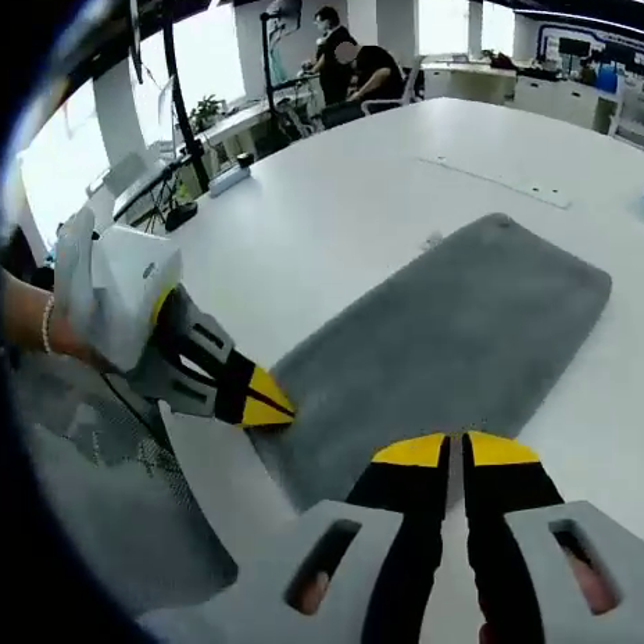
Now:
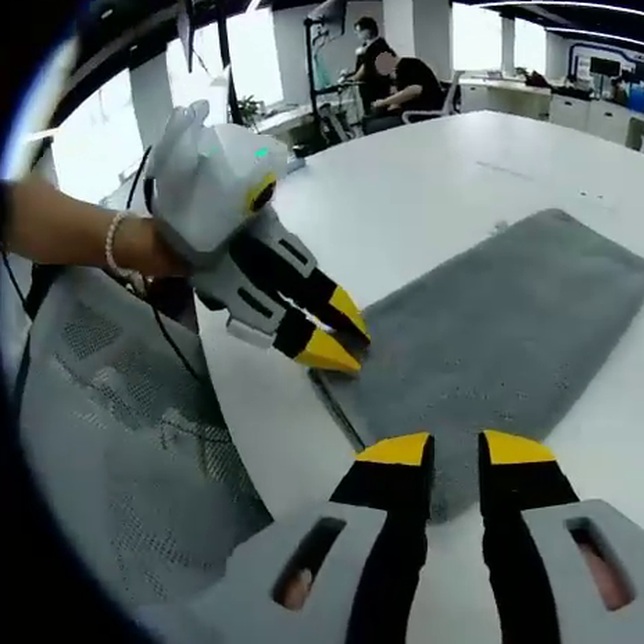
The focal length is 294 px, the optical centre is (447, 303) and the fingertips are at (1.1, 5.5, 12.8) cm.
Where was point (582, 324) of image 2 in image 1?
[530, 346]
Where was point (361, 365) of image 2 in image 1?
[293, 416]
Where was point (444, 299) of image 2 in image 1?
[372, 332]
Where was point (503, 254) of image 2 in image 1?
[435, 275]
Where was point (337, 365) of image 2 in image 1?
[272, 423]
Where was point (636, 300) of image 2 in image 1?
[591, 316]
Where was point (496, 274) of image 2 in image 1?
[427, 299]
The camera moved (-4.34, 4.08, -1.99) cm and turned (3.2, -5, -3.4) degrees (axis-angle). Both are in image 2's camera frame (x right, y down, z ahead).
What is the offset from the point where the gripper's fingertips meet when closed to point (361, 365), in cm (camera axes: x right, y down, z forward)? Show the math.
In image 1: (293, 416)
Lens distortion: too large to triangulate
Depth ≈ 21.9 cm
Right of the camera ≈ -6.7 cm
Down from the camera ≈ 4.8 cm
Offset = (right, down, depth) − fingertips = (-6.7, 4.8, 21.9) − (1.1, 5.5, 12.8) = (-7.8, -0.7, 9.1) cm
Between the fingers? no
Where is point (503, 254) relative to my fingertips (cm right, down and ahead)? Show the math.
In image 1: (435, 275)
Lens distortion: small
With the camera's turn undone = (435, 275) rotated by (-3.2, 5, 3.4) degrees = (462, 292)
Disparity in x = 462 − 503 = -41 px
Pixels from centre = 462 − 447 = 15 px
Depth = (focal length × move right − pixels from centre × move ahead) / disparity = (294 × (-4.34) − 15 × (-1.99)) / (-41) = (-1275.96 − (-29.85)) / (-41) = -1246.11 / (-41) = 30.4 cm
Right of the camera = (x − centre x) × depth / focal length = (503 − 447) × 30.4 / 294 = 5.8 cm
Down from the camera = (y − centre y) × depth / focal length = (254 − 303) × 30.4 / 294 = -5.1 cm
Offset = (right, down, depth) − fingertips = (5.8, -5.1, 30.4) − (1.1, 5.5, 12.8) = (4.7, -10.6, 17.6) cm
Between the fingers? no
